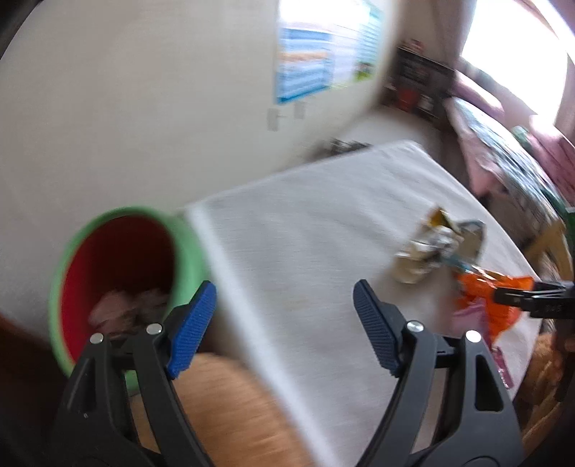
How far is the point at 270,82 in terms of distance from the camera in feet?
1.94

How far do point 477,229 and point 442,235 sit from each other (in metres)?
0.09

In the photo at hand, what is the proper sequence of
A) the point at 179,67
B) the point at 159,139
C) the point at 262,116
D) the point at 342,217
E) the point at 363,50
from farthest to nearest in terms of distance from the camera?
the point at 363,50 → the point at 262,116 → the point at 159,139 → the point at 179,67 → the point at 342,217

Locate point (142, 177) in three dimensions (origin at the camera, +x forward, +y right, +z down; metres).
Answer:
(0.411, -0.322, -0.109)

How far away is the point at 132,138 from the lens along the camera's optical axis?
1.122ft

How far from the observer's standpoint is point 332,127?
1.19 meters

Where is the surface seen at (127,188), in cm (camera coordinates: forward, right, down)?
(38.7, -34.8, -8.3)

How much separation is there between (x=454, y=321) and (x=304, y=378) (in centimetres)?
18.0

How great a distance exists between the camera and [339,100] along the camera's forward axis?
108.7 cm

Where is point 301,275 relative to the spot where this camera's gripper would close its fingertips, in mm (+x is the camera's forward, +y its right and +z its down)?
(112, 16, 20)

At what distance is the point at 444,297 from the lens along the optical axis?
22.5 centimetres

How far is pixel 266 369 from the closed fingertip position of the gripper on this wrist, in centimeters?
8.1

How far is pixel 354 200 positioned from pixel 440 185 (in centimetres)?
22.9

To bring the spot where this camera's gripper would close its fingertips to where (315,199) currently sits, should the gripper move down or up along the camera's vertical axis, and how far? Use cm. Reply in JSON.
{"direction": "up", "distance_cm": 7.3}

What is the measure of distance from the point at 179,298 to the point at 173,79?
0.43m

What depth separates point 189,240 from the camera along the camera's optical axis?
22.2cm

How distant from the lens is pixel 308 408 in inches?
5.95

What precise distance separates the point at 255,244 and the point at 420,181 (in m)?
0.34

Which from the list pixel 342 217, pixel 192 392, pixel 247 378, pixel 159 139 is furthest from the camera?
pixel 159 139

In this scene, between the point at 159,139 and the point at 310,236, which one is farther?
the point at 159,139

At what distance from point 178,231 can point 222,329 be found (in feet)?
0.38

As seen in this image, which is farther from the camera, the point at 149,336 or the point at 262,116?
the point at 262,116

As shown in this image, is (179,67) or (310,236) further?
(179,67)

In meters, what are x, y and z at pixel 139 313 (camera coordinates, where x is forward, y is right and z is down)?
(0.291, -0.246, 0.145)

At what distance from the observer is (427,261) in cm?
22.7

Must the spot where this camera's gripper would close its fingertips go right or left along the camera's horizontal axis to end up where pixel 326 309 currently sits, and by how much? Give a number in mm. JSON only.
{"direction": "right", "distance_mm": 42}

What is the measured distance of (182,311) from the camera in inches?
3.27
